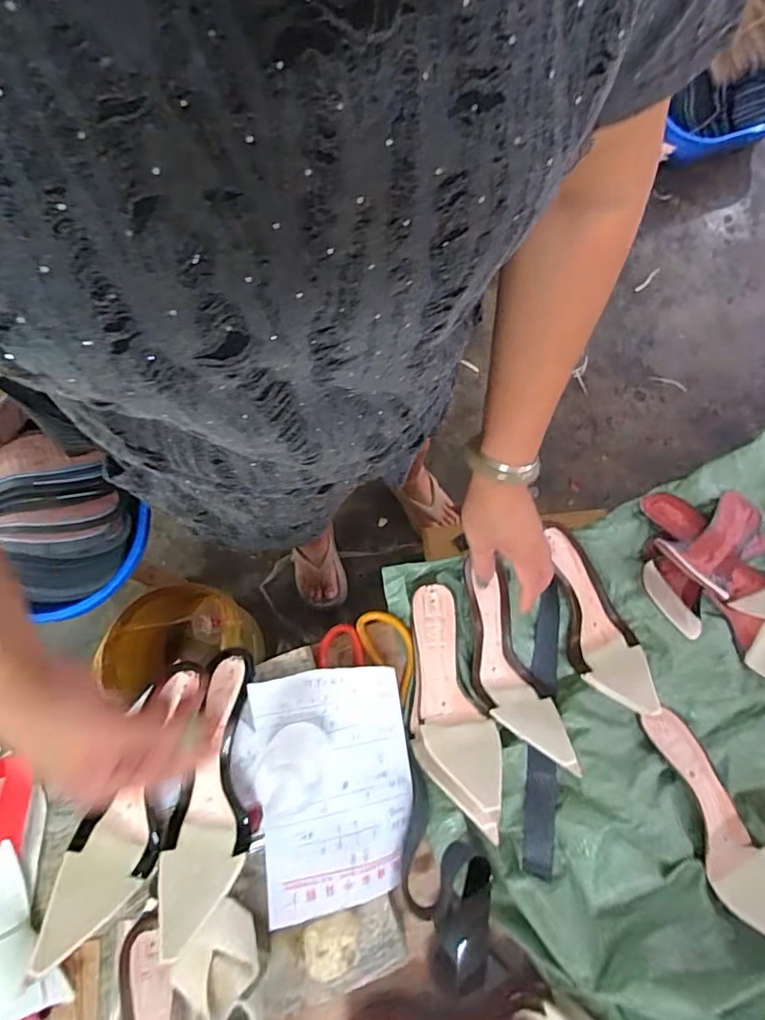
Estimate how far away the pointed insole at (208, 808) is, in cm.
47.0
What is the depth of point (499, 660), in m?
0.526
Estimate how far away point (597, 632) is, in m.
0.540
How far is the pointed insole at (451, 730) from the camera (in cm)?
53.5
